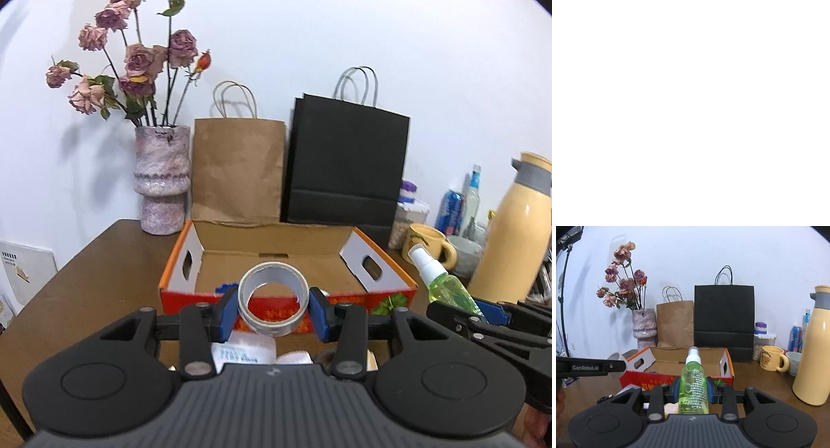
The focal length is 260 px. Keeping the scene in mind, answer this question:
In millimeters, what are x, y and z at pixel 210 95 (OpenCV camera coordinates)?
(-156, -329, 555)

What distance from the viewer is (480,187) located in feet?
2.266

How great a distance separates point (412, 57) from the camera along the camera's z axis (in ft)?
1.734

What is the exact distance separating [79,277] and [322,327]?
1.473ft

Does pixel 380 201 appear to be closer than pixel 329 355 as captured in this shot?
No

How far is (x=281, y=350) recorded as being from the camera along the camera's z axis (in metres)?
0.291

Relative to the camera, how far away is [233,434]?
0.123ft

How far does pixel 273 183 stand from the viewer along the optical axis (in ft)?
1.891

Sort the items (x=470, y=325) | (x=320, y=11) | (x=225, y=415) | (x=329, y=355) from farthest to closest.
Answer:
(x=320, y=11) > (x=329, y=355) > (x=470, y=325) > (x=225, y=415)

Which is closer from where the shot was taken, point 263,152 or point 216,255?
point 216,255

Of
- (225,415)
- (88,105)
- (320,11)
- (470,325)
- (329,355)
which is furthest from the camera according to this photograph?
(320,11)

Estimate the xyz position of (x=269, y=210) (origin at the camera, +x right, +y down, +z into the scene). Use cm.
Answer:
(-1.3, -4.4, 58.9)

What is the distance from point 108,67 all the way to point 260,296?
709 millimetres

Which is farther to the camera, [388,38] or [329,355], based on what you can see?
[388,38]

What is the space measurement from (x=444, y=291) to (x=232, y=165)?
0.492 metres

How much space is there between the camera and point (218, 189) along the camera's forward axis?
57.9 centimetres

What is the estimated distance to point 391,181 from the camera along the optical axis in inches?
21.32

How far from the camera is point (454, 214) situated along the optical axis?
0.656m

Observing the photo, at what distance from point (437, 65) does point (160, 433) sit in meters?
0.891

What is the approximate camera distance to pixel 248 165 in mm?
560

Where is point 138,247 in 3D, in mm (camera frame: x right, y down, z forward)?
(-290, 37, 491)

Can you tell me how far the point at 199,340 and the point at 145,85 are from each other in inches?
18.36

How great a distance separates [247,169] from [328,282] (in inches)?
11.71
